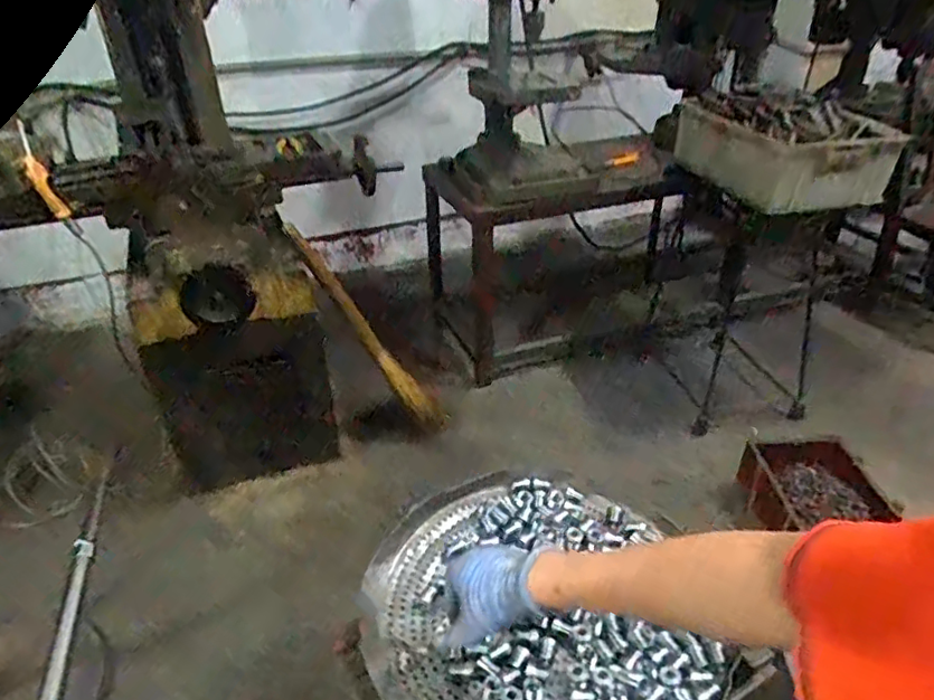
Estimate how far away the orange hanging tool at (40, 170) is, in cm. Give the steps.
Edges: (16, 121), (71, 221)
Real span across the view ≈ 24.6 cm
Span in the image = √((71 - 16)² + (221 - 121)²) = 114 px
Focal length ≈ 650 px
Distance = focal length × real span / span in the image = 650 × 24.6 / 114 = 140.3 cm
